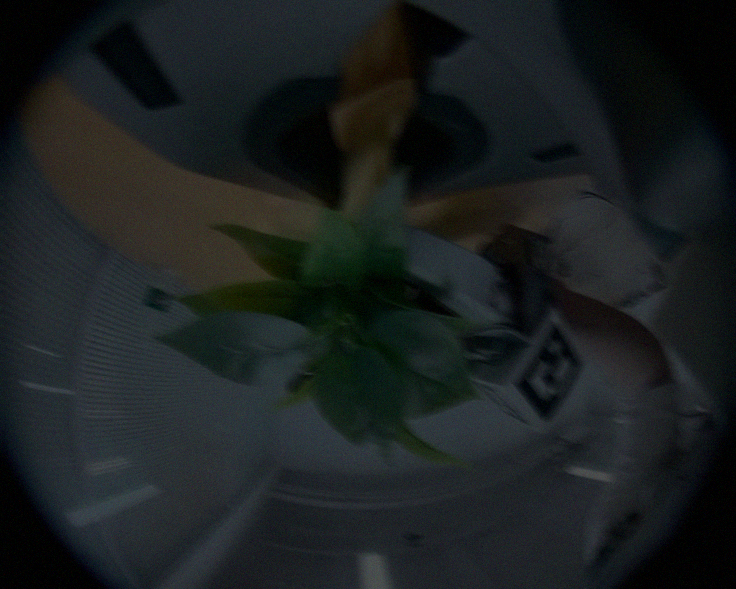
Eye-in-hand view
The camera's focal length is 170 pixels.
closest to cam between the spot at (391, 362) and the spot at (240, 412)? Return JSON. {"answer": "spot at (391, 362)"}
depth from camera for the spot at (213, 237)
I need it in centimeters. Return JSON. {"answer_cm": 23.3}
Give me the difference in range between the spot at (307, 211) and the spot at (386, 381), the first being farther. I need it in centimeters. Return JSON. {"answer_cm": 10.0}
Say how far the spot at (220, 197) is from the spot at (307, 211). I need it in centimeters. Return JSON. {"answer_cm": 11.6}
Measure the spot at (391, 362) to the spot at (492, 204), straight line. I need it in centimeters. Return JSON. {"answer_cm": 22.9}
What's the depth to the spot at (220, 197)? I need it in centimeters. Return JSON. {"answer_cm": 16.2}
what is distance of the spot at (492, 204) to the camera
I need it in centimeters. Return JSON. {"answer_cm": 17.7}
